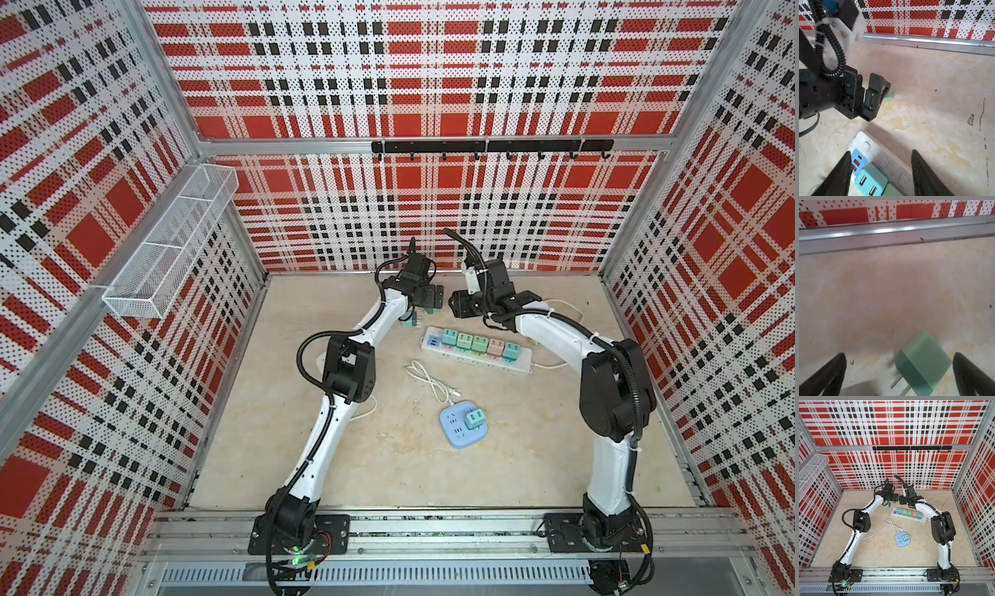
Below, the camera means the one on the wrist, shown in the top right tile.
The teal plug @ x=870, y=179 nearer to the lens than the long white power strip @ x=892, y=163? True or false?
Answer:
true
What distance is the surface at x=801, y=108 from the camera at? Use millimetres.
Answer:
102 millimetres
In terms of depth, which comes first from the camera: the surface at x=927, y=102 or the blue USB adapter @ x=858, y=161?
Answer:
the blue USB adapter @ x=858, y=161
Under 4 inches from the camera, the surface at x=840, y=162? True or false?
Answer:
true
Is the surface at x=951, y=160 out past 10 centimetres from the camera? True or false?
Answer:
true
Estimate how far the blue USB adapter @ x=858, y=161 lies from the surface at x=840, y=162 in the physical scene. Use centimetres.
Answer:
15.0 centimetres
